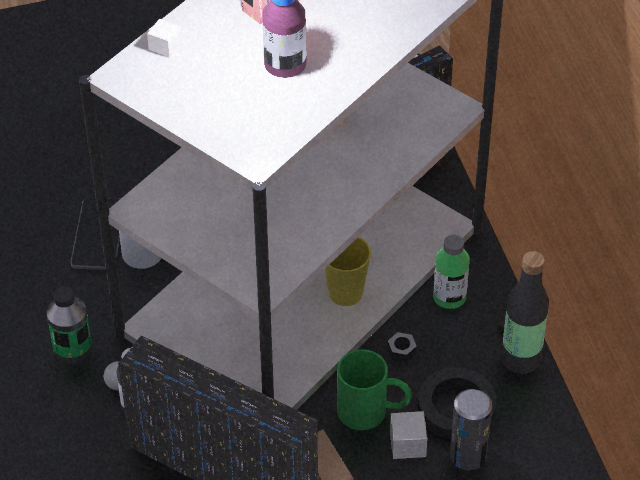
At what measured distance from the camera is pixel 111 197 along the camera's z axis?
3.04m

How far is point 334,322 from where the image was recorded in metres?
2.85

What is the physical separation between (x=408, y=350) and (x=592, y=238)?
0.51 m

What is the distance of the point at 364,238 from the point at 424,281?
4.76 inches

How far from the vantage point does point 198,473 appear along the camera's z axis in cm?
266.8

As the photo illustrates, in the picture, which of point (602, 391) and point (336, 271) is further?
point (602, 391)

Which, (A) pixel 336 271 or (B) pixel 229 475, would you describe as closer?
(B) pixel 229 475

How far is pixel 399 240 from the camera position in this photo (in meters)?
2.96

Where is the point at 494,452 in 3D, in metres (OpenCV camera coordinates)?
(0.253, 0.308, 2.717)

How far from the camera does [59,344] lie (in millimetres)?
2793

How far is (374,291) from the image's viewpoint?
2891mm

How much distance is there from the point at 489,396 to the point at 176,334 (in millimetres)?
482

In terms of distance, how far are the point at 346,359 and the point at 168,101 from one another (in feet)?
1.69

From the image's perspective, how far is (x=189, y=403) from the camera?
2542 mm

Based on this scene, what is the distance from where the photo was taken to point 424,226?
9.767 ft

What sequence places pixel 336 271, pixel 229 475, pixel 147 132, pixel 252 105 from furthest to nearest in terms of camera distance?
1. pixel 147 132
2. pixel 336 271
3. pixel 229 475
4. pixel 252 105

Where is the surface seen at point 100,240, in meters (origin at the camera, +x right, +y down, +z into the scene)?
(-0.348, 0.001, 2.973)
